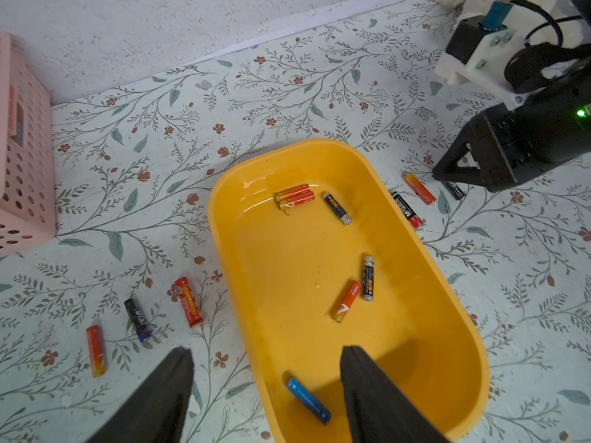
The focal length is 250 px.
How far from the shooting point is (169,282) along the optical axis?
25.7 centimetres

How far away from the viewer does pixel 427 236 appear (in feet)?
0.970

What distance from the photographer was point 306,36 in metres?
0.418

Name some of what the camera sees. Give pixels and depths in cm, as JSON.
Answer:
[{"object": "box", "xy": [280, 260], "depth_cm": 26.8}]

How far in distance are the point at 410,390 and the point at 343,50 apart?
0.439 meters

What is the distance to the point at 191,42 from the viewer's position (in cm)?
38.1

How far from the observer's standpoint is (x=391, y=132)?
34.9cm

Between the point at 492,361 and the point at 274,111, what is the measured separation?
360 millimetres

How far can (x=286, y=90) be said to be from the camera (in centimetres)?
36.9

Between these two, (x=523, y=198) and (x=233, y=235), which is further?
(x=523, y=198)

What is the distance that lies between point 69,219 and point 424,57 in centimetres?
54.7

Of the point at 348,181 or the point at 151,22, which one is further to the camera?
the point at 151,22

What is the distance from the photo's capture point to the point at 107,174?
0.973 feet

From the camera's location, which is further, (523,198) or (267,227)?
(523,198)

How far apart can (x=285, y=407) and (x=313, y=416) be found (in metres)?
0.026

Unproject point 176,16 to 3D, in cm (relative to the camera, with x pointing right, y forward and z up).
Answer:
(-17.6, 34.6, 28.2)

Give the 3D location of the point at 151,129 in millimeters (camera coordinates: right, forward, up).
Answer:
(-201, 327, 120)

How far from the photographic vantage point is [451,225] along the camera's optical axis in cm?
30.4
